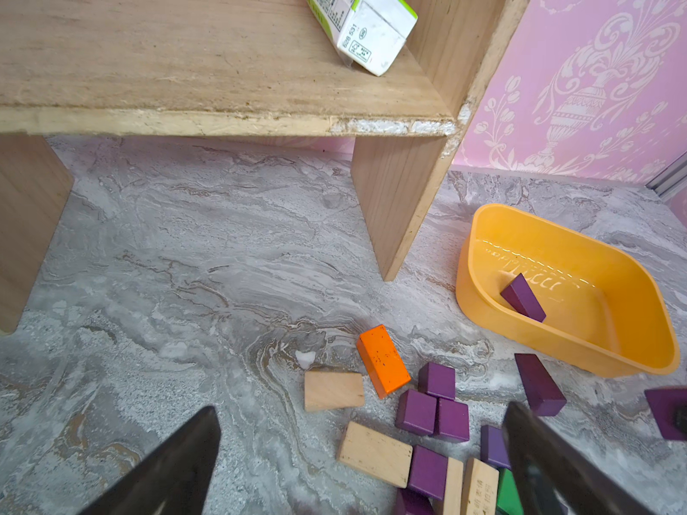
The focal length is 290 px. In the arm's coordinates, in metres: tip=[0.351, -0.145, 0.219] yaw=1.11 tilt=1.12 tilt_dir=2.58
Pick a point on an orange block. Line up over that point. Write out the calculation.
Orange block: pixel (375, 346)
Spot straight below the gripper: (315, 459)
Error right in the image ~ 0.051 m
Error up in the image ~ 0.090 m
Image right, in the arm's axes = (cos(yaw), sin(yaw)) = (cos(1.11), sin(1.11)) = (0.445, 0.896)
Image up, in the arm's axes = (-sin(yaw), cos(yaw)) = (-0.896, 0.445)
Move = error right * image right + error up * image up = 0.051 * (0.445, 0.896) + 0.090 * (-0.896, 0.445) = (-0.058, 0.086) m
Target = tip + move = (0.351, -0.145) + (-0.058, 0.086) = (0.293, -0.059) m
Distance to move = sqrt((-0.058)**2 + 0.086**2) = 0.104 m
Lined up before moving (within 0.02 m)? 0.104 >= 0.02, so no
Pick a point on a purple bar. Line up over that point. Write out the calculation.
Purple bar: pixel (436, 376)
Spot straight below the gripper: (315, 459)
Error right in the image ~ 0.113 m
Error up in the image ~ 0.065 m
Image right, in the arm's axes = (cos(yaw), sin(yaw)) = (cos(1.11), sin(1.11)) = (0.445, 0.896)
Image up, in the arm's axes = (-sin(yaw), cos(yaw)) = (-0.896, 0.445)
Move = error right * image right + error up * image up = 0.113 * (0.445, 0.896) + 0.065 * (-0.896, 0.445) = (-0.008, 0.130) m
Target = tip + move = (0.351, -0.145) + (-0.008, 0.130) = (0.343, -0.015) m
Distance to move = sqrt((-0.008)**2 + 0.130**2) = 0.130 m
Lined up before moving (within 0.02 m)? 0.130 >= 0.02, so no
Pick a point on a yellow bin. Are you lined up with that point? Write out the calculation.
Yellow bin: pixel (604, 329)
Spot straight below the gripper: (315, 459)
Error right in the image ~ 0.377 m
Error up in the image ~ 0.140 m
Image right, in the arm's axes = (cos(yaw), sin(yaw)) = (cos(1.11), sin(1.11)) = (0.445, 0.896)
Image up, in the arm's axes = (-sin(yaw), cos(yaw)) = (-0.896, 0.445)
Move = error right * image right + error up * image up = 0.377 * (0.445, 0.896) + 0.140 * (-0.896, 0.445) = (0.042, 0.400) m
Target = tip + move = (0.351, -0.145) + (0.042, 0.400) = (0.393, 0.255) m
Distance to move = sqrt(0.042**2 + 0.400**2) = 0.402 m
Lined up (within 0.02 m)? 0.402 >= 0.02, so no
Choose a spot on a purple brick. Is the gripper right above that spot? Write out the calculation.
Purple brick: pixel (544, 395)
Spot straight below the gripper: (315, 459)
Error right in the image ~ 0.237 m
Error up in the image ~ 0.054 m
Image right, in the arm's axes = (cos(yaw), sin(yaw)) = (cos(1.11), sin(1.11)) = (0.445, 0.896)
Image up, in the arm's axes = (-sin(yaw), cos(yaw)) = (-0.896, 0.445)
Move = error right * image right + error up * image up = 0.237 * (0.445, 0.896) + 0.054 * (-0.896, 0.445) = (0.057, 0.236) m
Target = tip + move = (0.351, -0.145) + (0.057, 0.236) = (0.408, 0.091) m
Distance to move = sqrt(0.057**2 + 0.236**2) = 0.243 m
Lined up (within 0.02 m)? 0.243 >= 0.02, so no
